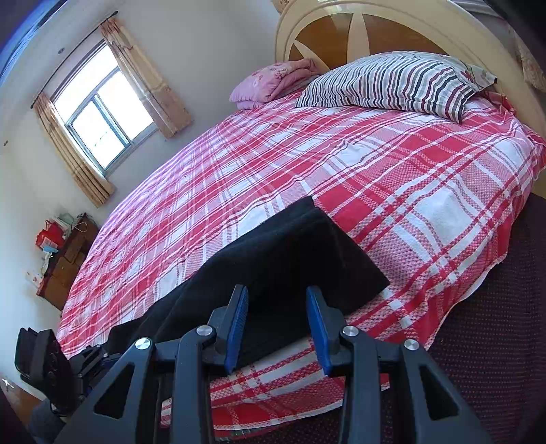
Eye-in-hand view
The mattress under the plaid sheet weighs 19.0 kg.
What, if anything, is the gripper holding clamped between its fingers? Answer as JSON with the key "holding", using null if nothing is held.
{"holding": null}
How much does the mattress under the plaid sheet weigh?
The mattress weighs 19.0 kg.
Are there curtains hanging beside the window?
Yes, curtains hang on both sides of the window.
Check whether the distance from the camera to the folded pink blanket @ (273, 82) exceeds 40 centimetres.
yep
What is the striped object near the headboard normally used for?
It is a pillow, used to support the head while resting or sleeping.
